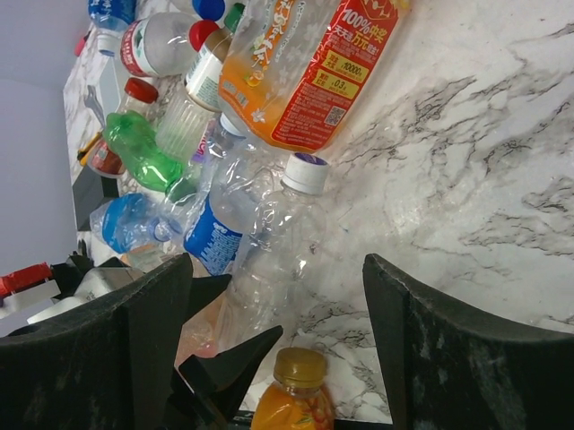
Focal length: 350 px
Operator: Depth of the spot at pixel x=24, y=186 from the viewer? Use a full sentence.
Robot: Relative to the camera, the spot at pixel x=24, y=186 sits at a depth of 0.771 m.
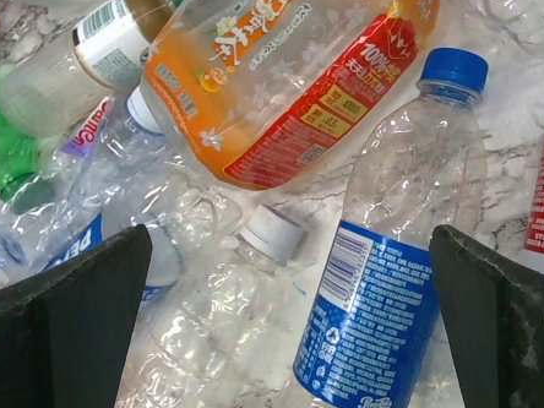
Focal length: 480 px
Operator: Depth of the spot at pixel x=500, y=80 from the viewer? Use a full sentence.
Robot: Relative to the camera, the spot at pixel x=500, y=80 sits at a depth of 0.234 m.
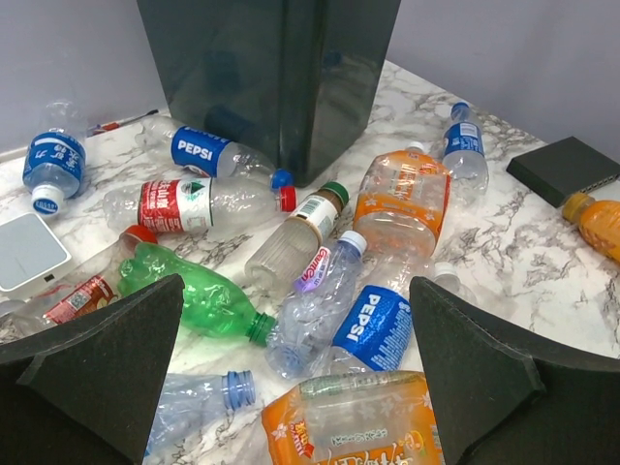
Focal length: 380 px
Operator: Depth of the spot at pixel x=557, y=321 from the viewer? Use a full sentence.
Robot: Relative to the camera, the spot at pixel x=557, y=321 sits at a depth of 0.428 m.
